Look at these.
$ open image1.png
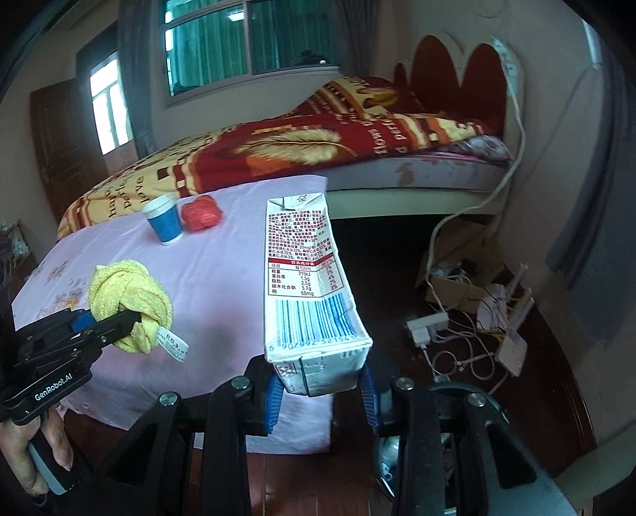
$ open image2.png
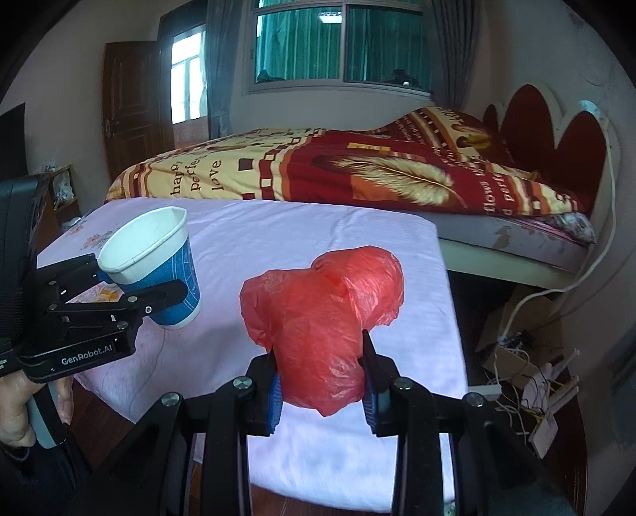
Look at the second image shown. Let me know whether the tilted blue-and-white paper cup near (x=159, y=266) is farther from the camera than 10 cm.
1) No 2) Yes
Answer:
2) Yes
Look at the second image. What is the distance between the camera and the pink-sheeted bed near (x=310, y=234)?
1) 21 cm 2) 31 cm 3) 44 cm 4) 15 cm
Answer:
3) 44 cm
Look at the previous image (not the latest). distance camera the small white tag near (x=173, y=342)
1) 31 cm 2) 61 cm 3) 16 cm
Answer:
3) 16 cm
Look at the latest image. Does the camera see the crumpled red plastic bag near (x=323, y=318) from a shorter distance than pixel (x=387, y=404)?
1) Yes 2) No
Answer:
2) No
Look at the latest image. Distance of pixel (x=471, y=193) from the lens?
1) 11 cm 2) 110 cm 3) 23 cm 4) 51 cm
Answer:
4) 51 cm
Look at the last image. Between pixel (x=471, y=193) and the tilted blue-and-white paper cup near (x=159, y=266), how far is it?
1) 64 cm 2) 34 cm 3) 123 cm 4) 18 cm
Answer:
1) 64 cm
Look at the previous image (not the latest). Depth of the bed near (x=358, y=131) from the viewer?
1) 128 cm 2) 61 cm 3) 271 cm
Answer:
2) 61 cm
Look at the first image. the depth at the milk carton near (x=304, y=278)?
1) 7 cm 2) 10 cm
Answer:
2) 10 cm
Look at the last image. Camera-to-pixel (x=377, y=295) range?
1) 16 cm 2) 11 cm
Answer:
2) 11 cm
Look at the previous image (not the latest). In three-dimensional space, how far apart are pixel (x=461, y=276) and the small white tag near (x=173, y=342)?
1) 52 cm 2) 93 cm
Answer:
2) 93 cm
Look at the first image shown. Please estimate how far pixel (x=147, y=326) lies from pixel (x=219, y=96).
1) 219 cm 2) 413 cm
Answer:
1) 219 cm
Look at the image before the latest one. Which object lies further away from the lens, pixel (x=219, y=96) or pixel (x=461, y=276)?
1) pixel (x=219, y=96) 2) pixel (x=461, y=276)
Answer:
1) pixel (x=219, y=96)
